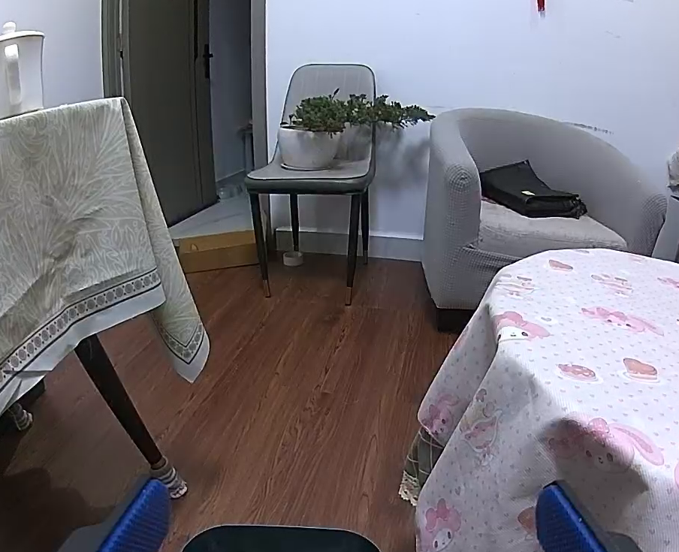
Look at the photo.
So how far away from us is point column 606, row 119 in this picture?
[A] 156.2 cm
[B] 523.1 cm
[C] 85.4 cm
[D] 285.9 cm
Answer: A
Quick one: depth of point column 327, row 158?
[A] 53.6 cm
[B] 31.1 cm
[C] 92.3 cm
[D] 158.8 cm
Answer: D
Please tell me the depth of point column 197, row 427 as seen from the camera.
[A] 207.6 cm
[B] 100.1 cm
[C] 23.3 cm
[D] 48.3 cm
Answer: B
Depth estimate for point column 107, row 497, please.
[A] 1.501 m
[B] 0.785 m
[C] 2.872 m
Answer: B
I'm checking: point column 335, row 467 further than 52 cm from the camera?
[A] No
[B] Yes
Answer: B
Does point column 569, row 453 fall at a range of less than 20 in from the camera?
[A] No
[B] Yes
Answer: B
